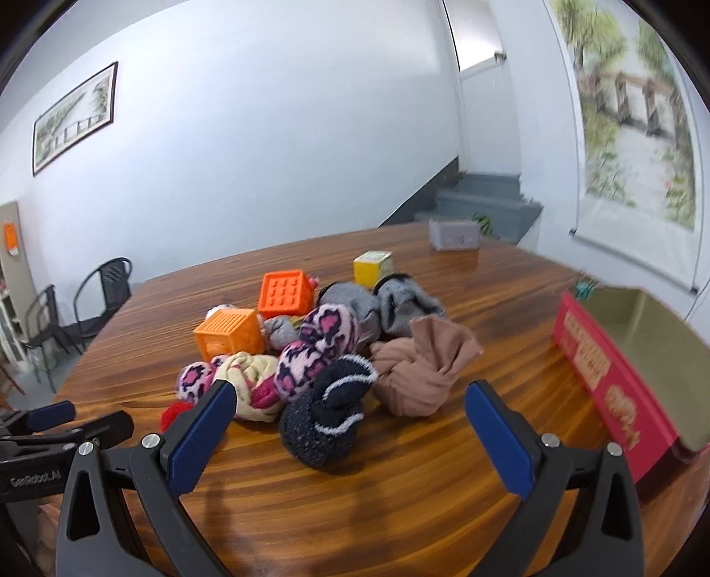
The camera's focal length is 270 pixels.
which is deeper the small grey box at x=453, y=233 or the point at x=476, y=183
Comparing the small grey box at x=453, y=233 with the point at x=476, y=183, the object at greater depth is the point at x=476, y=183.
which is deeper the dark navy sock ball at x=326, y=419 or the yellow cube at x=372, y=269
Comparing the dark navy sock ball at x=326, y=419 with the yellow cube at x=372, y=269, the object at greater depth is the yellow cube.
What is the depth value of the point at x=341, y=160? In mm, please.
In this image, the depth of the point at x=341, y=160 is roughly 1745 mm.
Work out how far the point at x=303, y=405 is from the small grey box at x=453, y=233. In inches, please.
Straight-line distance, the point at x=303, y=405 to the small grey box at x=453, y=233: 20.8 in.
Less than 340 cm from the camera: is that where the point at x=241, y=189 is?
yes
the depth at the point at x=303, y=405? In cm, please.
In camera coordinates, the point at x=303, y=405 has a depth of 16.5 cm.
